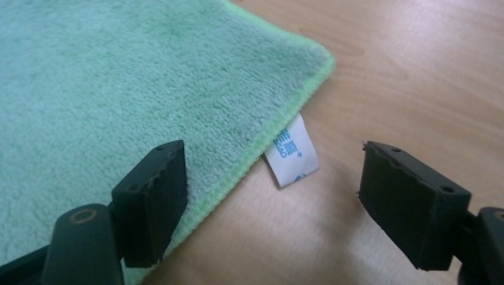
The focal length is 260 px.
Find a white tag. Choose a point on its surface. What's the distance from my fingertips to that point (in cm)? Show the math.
Where the fingertips would meet: pixel (272, 157), depth ~ 11.2 cm
White tag: pixel (291, 154), depth ~ 9.6 cm
Ahead = object depth - fingertip depth = 9.6 - 11.2 = -1.6 cm
Right of the fingertips ~ 0.6 cm
Down from the fingertips ~ -0.2 cm
Straight-line distance = sqrt(ahead**2 + right**2 + down**2) = sqrt((-1.6)**2 + 0.6**2 + (-0.2)**2) = 1.7 cm
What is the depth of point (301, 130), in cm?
9.8
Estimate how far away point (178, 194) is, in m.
0.081
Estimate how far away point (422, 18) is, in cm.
15.1
